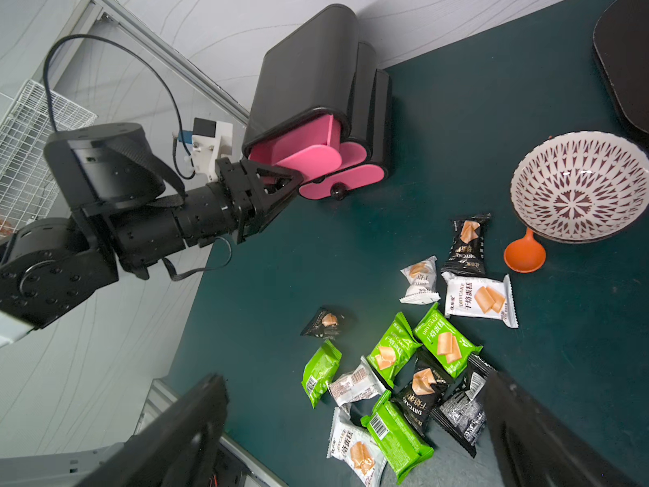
Q: How far does the surface at x=630, y=150 sit from the orange funnel at x=525, y=255?
A: The actual distance between the orange funnel at x=525, y=255 and the surface at x=630, y=150 is close to 13.3 cm.
Q: From the camera, how far is the orange funnel at x=525, y=255?
A: The range from the camera to the orange funnel at x=525, y=255 is 30.9 cm.
Q: Any idea how far the surface at x=362, y=78 is from the patterned bowl at x=583, y=189?
A: Taking depth into account, the surface at x=362, y=78 and the patterned bowl at x=583, y=189 are 34.4 cm apart.
